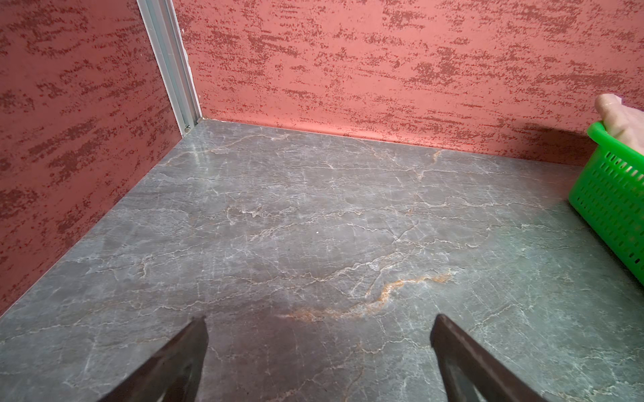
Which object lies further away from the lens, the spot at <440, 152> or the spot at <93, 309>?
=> spot at <440, 152>
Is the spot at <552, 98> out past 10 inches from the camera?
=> yes
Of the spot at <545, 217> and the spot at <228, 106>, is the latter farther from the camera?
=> yes
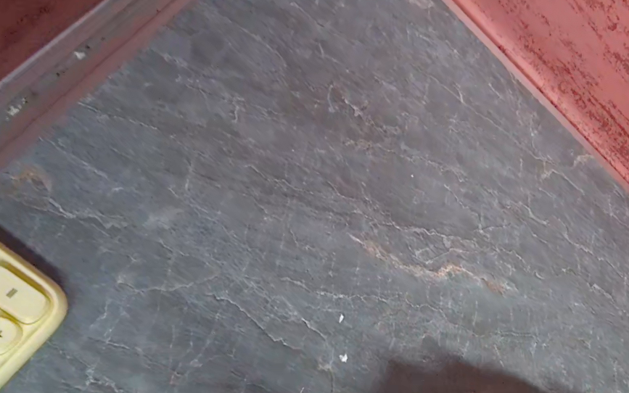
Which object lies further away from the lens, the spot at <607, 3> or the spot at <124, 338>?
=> spot at <607, 3>
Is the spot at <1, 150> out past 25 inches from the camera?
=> no
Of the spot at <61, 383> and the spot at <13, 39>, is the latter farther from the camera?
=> yes
